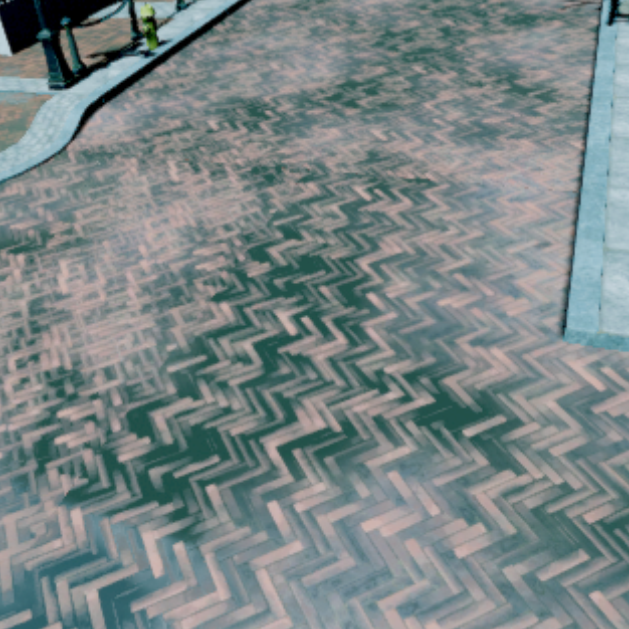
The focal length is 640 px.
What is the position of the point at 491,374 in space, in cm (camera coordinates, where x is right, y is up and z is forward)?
(138, -50, 523)

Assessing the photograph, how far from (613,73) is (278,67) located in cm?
518

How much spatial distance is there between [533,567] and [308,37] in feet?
36.8

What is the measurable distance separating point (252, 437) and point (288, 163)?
4.67 metres

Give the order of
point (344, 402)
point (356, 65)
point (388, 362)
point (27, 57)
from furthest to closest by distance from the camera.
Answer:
point (27, 57) → point (356, 65) → point (388, 362) → point (344, 402)

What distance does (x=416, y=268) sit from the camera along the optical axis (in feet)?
21.2

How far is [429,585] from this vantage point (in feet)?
12.5

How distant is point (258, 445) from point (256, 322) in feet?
4.88

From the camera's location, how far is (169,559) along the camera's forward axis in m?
3.97

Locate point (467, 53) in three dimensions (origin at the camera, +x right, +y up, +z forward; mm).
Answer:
(2437, 4239, 11331)

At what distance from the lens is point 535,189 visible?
756 cm

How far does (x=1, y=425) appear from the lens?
16.4 ft

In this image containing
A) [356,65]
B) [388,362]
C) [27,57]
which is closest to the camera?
[388,362]

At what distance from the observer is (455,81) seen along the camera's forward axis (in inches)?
408

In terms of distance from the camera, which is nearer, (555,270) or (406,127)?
(555,270)

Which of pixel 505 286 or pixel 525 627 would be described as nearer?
pixel 525 627

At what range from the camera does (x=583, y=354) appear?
5380 mm

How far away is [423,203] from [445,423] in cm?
332

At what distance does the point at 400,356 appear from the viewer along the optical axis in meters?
5.45

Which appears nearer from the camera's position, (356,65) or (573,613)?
(573,613)

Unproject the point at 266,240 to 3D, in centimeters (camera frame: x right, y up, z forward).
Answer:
(-55, 78, 704)

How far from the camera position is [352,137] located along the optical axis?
9004 mm

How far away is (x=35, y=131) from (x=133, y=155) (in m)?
2.04
